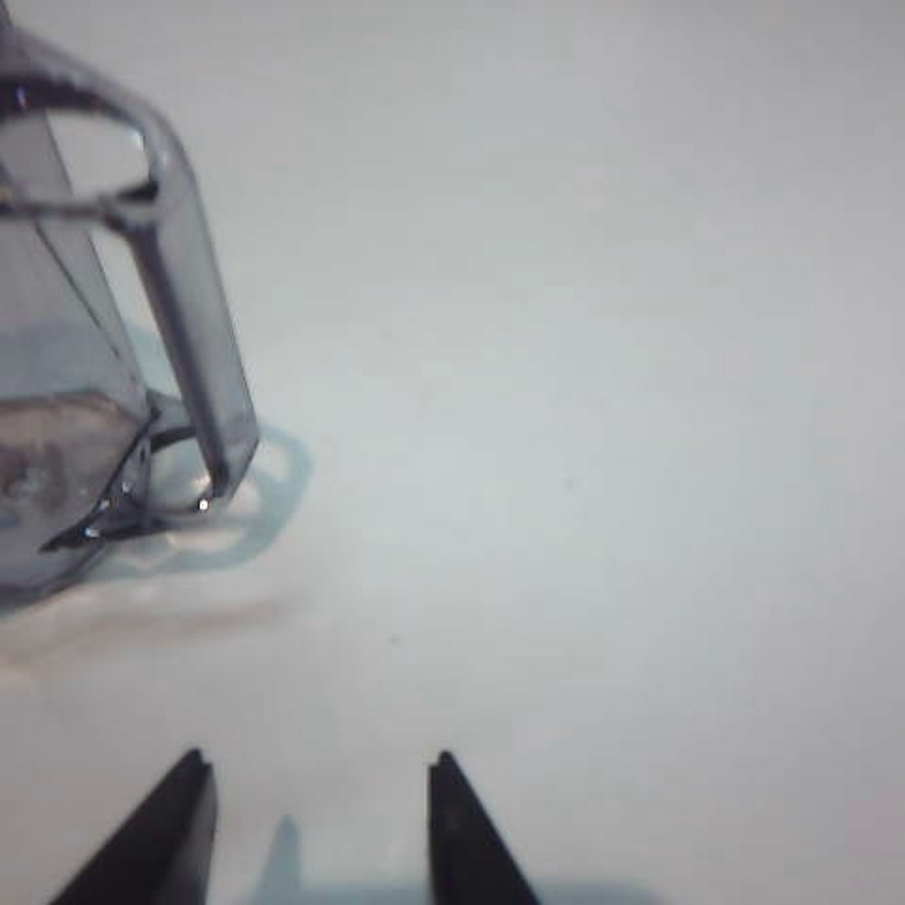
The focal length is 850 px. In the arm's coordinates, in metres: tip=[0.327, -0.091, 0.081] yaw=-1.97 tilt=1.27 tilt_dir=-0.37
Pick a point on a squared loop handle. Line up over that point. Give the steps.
Squared loop handle: at (195, 321)
Where the gripper would land: below the picture
Offset right in the picture: about -0.024 m
Offset up in the picture: about 0.066 m
Picture right, in the arm's axes = (cos(yaw), sin(yaw)) = (cos(-1.97), sin(-1.97)) = (-0.389, -0.921)
Picture up, in the arm's axes = (-sin(yaw), cos(yaw)) = (0.921, -0.389)
Move = offset right * picture right + offset up * picture up = -0.024 * (-0.389, -0.921) + 0.066 * (0.921, -0.389) = (0.070, -0.004) m
Target = tip + move = (0.327, -0.091) + (0.070, -0.004) = (0.397, -0.095) m
Length of the move = sqrt(0.070^2 + (-0.004)^2) = 0.070 m
Already lined up (within 0.02 m)? 0.070 >= 0.02, so no
